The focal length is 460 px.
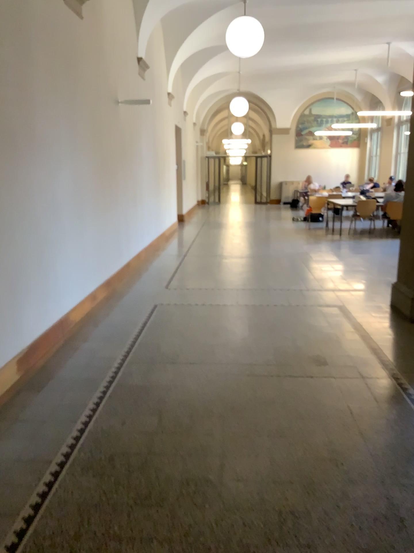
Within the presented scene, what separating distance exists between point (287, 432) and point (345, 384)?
804mm

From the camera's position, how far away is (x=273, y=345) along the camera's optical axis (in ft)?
13.4

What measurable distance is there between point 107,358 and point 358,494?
2250 mm

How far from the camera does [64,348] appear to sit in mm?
4055

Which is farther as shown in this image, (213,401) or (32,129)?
(32,129)

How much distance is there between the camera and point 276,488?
223 centimetres

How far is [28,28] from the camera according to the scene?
343 cm

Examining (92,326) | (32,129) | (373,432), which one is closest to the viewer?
(373,432)

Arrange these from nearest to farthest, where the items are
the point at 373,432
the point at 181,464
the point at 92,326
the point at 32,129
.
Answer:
the point at 181,464, the point at 373,432, the point at 32,129, the point at 92,326

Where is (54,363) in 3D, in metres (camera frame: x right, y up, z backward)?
(-1.22, -0.74, -3.72)

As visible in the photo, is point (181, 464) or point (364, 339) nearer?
point (181, 464)

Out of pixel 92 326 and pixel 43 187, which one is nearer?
pixel 43 187

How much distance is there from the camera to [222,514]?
81.6 inches

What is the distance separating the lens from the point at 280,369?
3.59 meters

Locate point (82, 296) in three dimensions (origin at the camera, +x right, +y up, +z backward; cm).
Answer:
(-129, -26, -481)

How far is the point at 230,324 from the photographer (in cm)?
463

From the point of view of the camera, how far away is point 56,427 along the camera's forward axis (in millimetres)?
2766

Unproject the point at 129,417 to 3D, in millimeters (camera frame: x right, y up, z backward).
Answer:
(-478, -911, -2893)

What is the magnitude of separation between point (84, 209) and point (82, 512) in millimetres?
3243

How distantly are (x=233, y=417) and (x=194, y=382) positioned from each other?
55cm

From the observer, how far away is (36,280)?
3613 millimetres

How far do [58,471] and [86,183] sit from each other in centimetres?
316

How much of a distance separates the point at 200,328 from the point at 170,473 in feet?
7.25
